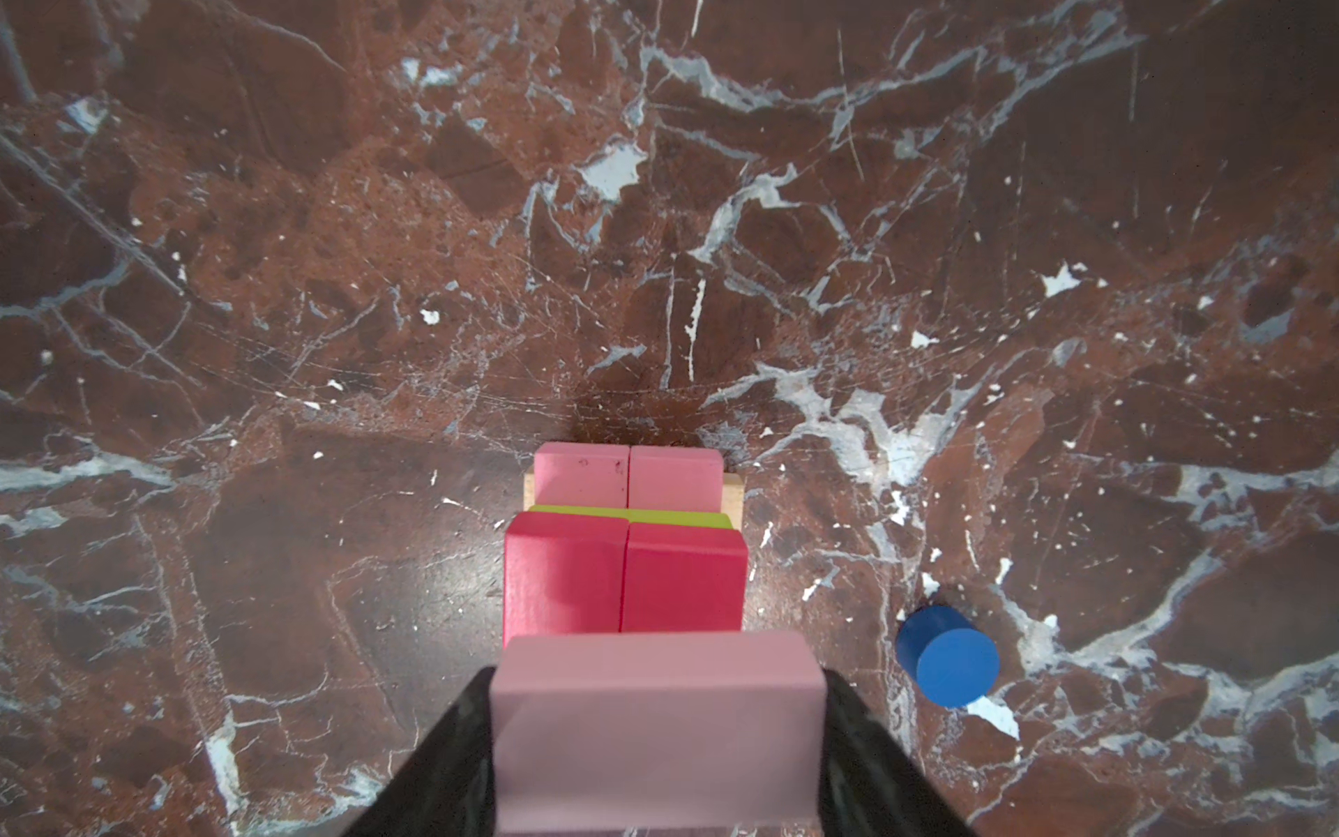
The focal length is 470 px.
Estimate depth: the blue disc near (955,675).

17 cm

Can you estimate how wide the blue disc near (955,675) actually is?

3 cm

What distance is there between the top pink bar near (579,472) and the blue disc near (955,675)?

15 cm

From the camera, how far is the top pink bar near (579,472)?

14 cm

